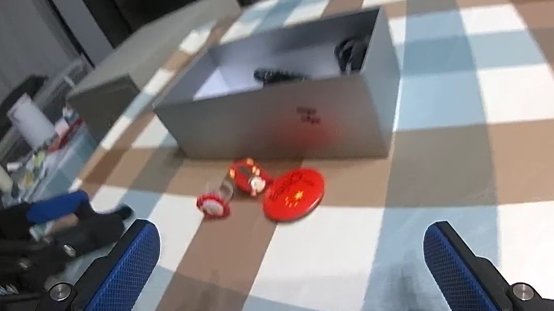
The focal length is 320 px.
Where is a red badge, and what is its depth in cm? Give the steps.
Pixel: (297, 192)
Opposite edges: (263, 210), (323, 180)
Span in pixels = sqrt((323 - 263)**2 + (210 - 180)**2) = 67 px
Actual span ~ 4.2 cm
Depth = focal length * actual span / span in pixels = 320 * 4.2 / 67 = 20.1 cm
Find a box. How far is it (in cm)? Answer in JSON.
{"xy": [214, 109], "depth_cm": 21.9}
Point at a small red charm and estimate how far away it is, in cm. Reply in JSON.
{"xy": [248, 178], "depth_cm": 21.2}
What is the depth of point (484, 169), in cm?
15.7
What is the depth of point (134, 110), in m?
0.45
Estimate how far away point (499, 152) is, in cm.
15.9
